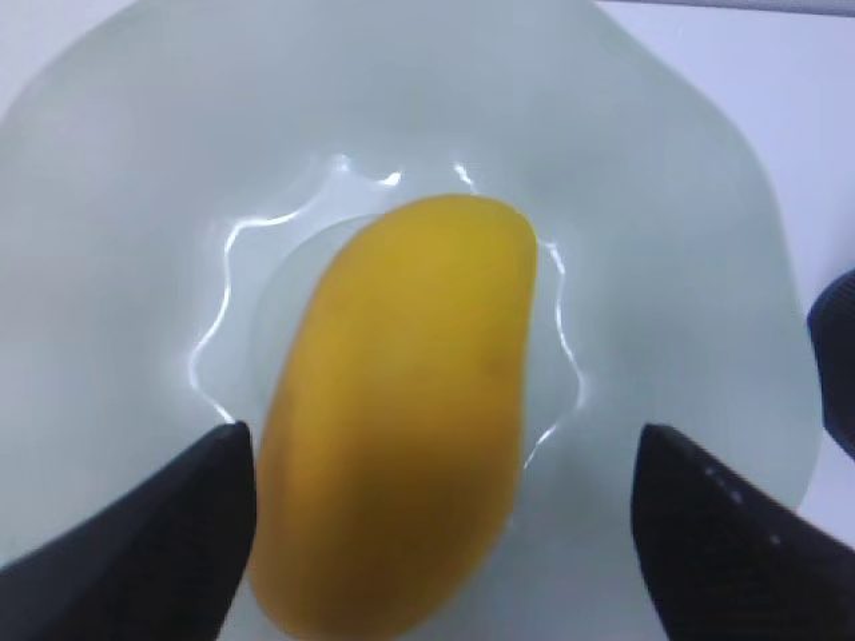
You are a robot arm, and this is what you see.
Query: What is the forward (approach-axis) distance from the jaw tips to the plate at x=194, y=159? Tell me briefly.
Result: 0.091 m along the approach axis.
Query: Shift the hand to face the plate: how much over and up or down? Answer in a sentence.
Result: You'd go 0.070 m left and 0.045 m up.
